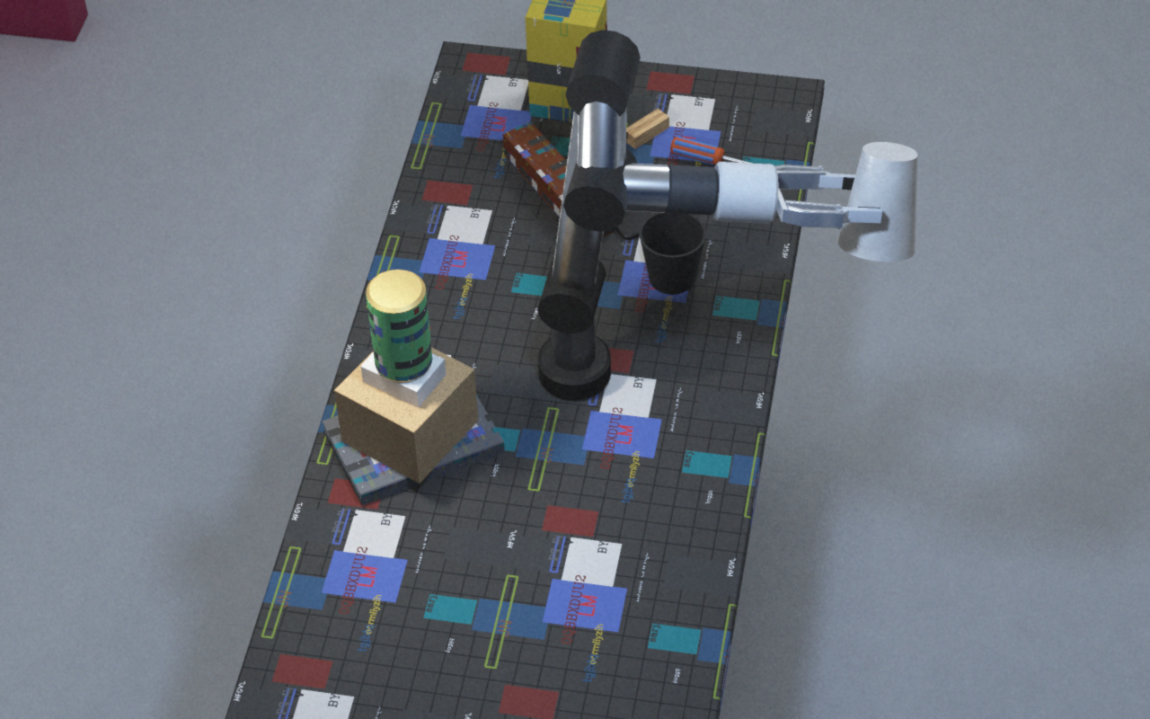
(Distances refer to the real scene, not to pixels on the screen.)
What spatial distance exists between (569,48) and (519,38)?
1.173 metres

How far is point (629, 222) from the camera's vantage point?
3208 millimetres

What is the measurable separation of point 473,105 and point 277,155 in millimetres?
924

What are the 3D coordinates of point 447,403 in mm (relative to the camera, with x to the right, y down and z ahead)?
(-145, 50, 2887)

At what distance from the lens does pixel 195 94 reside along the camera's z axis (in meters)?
4.330

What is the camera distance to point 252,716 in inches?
107.44

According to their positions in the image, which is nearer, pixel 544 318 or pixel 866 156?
pixel 866 156

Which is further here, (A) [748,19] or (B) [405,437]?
(A) [748,19]

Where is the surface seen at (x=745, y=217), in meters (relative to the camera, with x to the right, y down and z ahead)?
(0.182, -0.151, 2.699)

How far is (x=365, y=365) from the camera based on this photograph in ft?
9.438

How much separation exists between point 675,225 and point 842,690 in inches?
29.74

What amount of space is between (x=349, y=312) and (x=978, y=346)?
985mm

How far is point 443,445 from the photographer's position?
292.4 centimetres

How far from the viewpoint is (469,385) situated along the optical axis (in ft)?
9.562

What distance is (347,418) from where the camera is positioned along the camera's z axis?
291.6 cm

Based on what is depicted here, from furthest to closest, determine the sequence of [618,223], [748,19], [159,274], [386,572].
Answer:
[748,19], [159,274], [386,572], [618,223]

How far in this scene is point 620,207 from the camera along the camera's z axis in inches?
104.85
